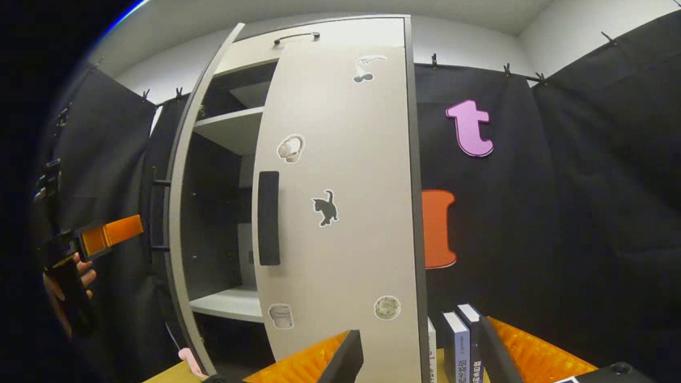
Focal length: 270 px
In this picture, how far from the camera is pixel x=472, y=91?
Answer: 38 inches.
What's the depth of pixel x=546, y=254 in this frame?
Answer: 29 inches.
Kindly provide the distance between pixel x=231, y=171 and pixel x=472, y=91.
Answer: 40 inches.
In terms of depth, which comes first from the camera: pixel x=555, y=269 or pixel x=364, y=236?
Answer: Pixel x=364, y=236.
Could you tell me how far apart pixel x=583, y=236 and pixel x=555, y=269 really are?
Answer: 8 inches.
